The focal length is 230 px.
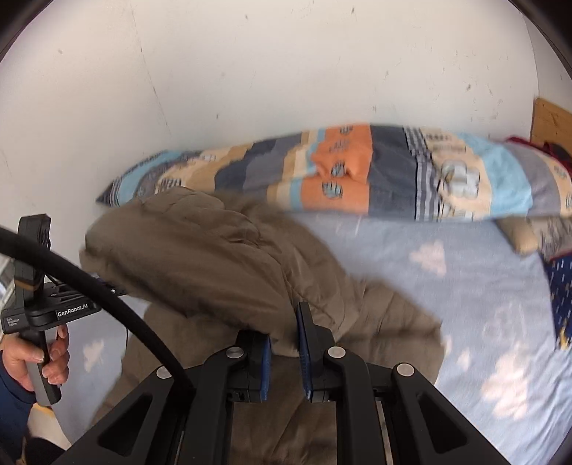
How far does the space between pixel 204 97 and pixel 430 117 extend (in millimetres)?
1001

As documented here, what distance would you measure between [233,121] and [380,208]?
0.798 metres

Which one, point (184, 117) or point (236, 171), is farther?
point (184, 117)

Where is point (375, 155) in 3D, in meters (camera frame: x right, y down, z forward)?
(0.217, -0.189, 0.499)

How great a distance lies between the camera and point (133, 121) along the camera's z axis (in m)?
0.875

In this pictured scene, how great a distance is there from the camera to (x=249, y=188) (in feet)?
1.981

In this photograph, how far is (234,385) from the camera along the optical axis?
62 mm

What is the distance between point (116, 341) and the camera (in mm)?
360

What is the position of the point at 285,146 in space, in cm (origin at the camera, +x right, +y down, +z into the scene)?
(-0.2, -29.6, 74.5)

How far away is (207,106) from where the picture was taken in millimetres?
931

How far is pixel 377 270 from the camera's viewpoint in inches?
16.42

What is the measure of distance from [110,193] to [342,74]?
106.1cm

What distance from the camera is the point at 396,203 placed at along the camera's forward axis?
1.602 ft

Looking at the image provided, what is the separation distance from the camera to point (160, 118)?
1.016 m

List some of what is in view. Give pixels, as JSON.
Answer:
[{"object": "black cable", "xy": [101, 290]}, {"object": "coat", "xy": [211, 261]}]

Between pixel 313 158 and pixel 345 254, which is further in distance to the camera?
pixel 313 158

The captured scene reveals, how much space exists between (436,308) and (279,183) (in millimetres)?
462

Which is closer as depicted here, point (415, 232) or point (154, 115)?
point (415, 232)
